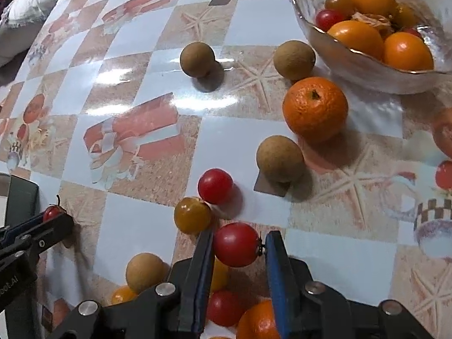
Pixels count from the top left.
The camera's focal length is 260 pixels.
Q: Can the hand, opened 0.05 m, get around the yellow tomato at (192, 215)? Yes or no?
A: Yes
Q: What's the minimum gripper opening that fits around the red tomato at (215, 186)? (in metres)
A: Approx. 0.020 m
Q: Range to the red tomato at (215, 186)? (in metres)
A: Approx. 0.141 m
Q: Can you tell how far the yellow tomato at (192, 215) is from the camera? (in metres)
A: Approx. 0.139 m
